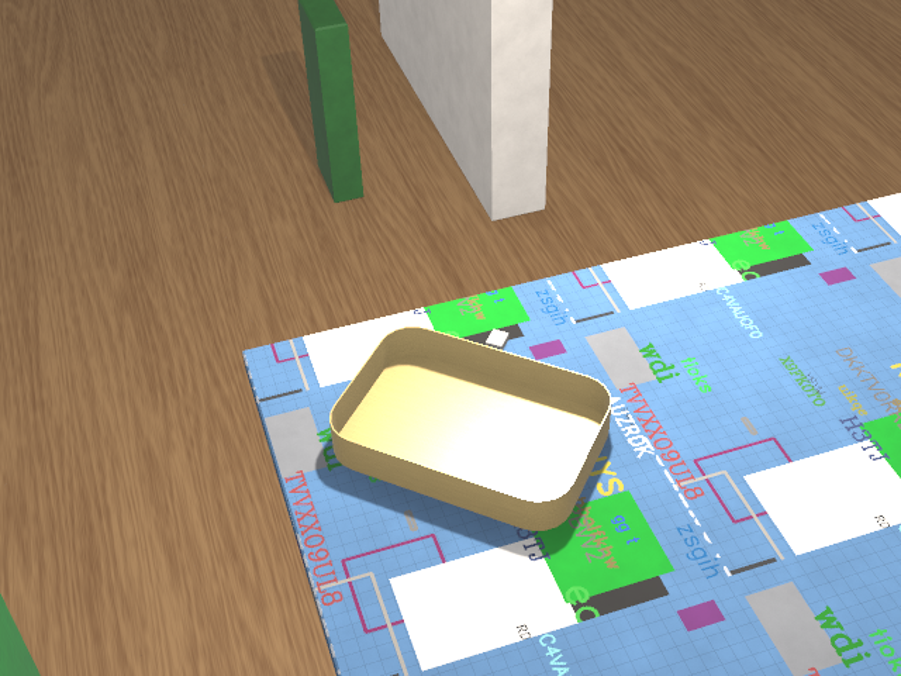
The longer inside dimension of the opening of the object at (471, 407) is 0.237 meters.
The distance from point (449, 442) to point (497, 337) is 0.147 meters.
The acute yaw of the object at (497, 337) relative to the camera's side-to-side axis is 68 deg.
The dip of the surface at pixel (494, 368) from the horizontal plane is 90 deg.
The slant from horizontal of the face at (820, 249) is 0 deg.
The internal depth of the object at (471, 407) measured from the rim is 0.039 meters.
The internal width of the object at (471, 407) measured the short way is 0.162 meters.
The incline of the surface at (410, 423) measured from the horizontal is 0 deg.
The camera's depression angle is 43 deg.
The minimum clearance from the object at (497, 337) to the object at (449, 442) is 0.023 meters.
